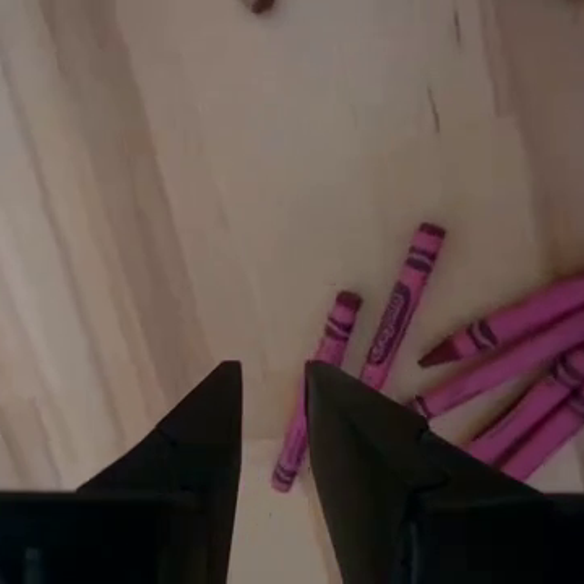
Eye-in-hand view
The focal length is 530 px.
The Euclidean distance from the gripper fingertips to the purple crayon at pixel column 341, row 317 is 6.8 cm.
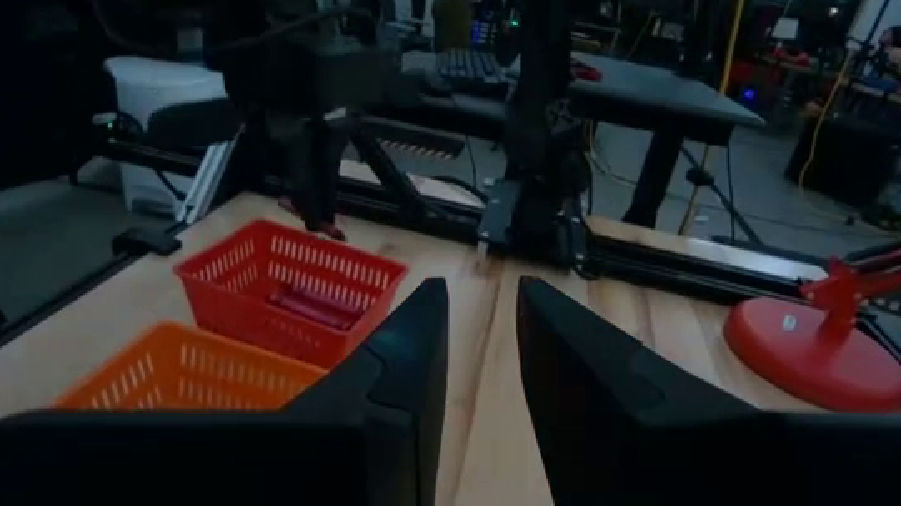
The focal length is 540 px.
The Euclidean distance from the gripper fingertips to the orange tray at pixel column 185, row 370 is 30.5 cm.
